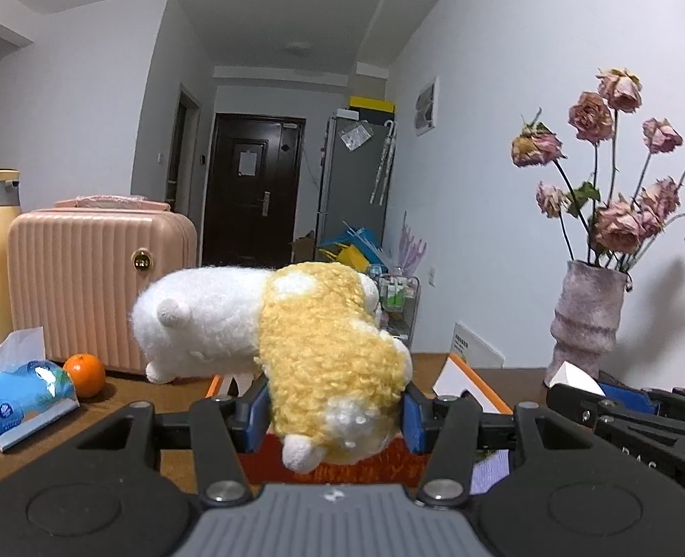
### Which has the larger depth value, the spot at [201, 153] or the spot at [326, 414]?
the spot at [201, 153]

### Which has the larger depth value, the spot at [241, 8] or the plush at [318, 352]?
the spot at [241, 8]

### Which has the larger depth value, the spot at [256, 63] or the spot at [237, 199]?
the spot at [237, 199]

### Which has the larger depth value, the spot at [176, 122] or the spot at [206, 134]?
the spot at [206, 134]

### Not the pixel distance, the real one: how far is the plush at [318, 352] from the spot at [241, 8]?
3.52 m

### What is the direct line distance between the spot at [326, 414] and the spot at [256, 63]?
4.80 m

